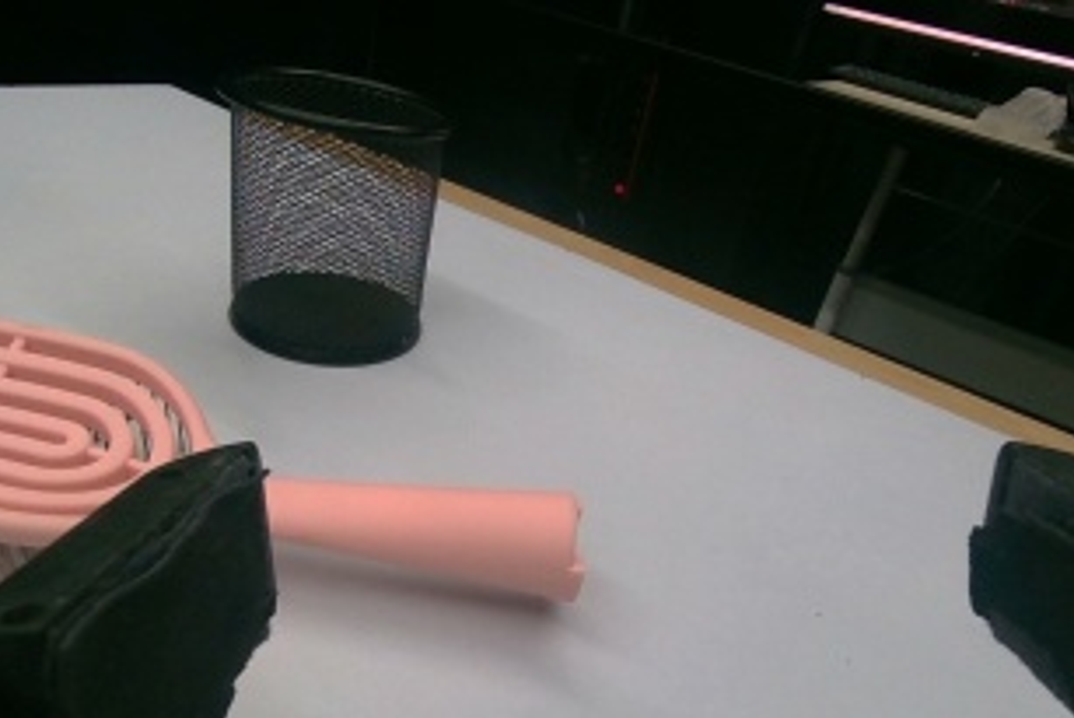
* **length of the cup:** 127mm
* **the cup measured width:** 77mm
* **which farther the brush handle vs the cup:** the cup
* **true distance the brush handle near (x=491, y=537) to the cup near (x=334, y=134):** 161mm
